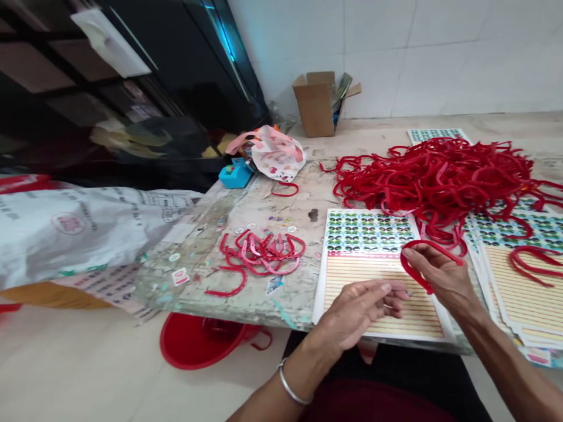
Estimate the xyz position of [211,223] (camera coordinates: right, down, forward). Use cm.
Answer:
(-19.5, 4.8, 60.0)

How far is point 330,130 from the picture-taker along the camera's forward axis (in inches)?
32.51

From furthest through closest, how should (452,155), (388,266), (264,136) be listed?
(264,136) → (452,155) → (388,266)

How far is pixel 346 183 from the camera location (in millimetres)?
545

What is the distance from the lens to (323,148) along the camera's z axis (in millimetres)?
801

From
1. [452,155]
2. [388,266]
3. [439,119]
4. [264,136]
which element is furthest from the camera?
[439,119]

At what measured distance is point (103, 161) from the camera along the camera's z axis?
1.261 meters

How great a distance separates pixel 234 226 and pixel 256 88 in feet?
3.024

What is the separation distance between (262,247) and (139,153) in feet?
2.622

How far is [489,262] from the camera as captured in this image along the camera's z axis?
0.299 metres

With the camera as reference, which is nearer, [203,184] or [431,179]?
[431,179]

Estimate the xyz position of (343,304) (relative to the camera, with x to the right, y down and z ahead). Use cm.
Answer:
(8.1, 15.9, 22.7)

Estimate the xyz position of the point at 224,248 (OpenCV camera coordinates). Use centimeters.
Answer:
(-13.5, 12.5, 50.4)

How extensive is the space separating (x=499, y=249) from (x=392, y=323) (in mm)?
318

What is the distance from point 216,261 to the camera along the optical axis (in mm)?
495

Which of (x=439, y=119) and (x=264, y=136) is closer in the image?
(x=264, y=136)

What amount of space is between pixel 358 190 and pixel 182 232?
53.5 cm

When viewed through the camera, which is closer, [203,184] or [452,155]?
[452,155]

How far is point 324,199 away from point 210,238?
352 mm

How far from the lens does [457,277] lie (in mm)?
199

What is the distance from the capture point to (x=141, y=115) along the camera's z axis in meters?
3.325

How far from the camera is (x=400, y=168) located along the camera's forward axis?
1.366 feet

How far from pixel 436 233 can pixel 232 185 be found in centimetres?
63.9
